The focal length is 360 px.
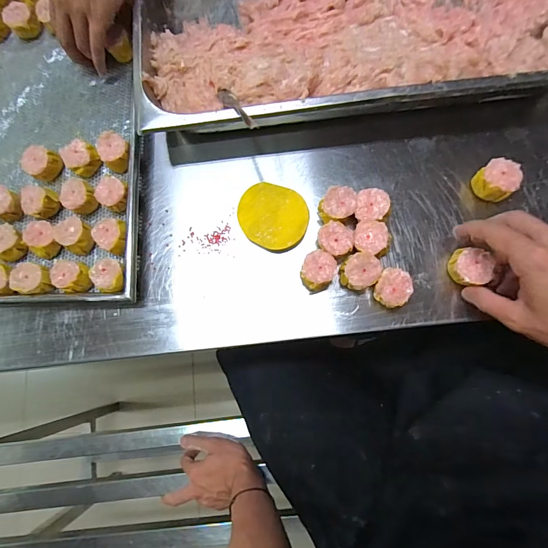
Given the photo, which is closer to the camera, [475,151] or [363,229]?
[363,229]

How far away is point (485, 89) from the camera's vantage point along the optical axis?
0.364 metres

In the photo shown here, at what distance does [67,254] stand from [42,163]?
113 mm

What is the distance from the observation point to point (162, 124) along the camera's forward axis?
37.5 centimetres

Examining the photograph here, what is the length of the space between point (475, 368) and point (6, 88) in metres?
0.716

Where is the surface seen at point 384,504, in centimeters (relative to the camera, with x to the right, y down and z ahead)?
(11.7, 24.7, 39.3)

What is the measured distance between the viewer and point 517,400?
409 millimetres

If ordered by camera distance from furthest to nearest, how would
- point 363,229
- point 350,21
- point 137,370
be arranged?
point 137,370
point 350,21
point 363,229

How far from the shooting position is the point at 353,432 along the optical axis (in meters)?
0.456

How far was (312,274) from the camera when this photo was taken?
0.374m

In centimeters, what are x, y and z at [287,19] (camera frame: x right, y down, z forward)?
(1.5, -31.6, 44.1)

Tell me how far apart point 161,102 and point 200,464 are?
1.675ft

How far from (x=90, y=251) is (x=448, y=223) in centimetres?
41.5

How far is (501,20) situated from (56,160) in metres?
0.529

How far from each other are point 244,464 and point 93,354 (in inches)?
10.64

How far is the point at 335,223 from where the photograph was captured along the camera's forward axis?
383mm

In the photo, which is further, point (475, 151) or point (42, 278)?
point (475, 151)

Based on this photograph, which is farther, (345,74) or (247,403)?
(247,403)

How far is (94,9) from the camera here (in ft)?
1.263

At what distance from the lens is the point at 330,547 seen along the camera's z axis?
1.379 ft

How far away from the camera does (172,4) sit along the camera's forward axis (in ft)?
1.555

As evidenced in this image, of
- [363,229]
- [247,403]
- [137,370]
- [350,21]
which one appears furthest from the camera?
[137,370]

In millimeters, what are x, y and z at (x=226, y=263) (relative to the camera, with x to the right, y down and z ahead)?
(-57, -12, 413)
